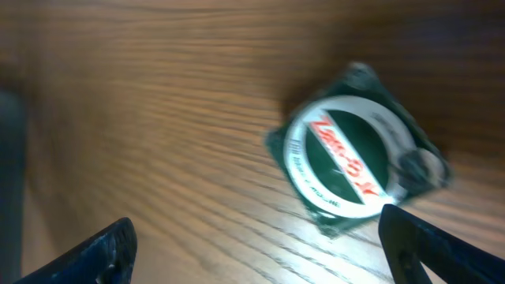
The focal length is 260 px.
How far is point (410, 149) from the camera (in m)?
0.11
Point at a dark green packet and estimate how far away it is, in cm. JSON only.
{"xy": [358, 158], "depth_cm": 11.6}
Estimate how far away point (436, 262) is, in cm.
6.3
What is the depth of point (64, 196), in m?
0.30
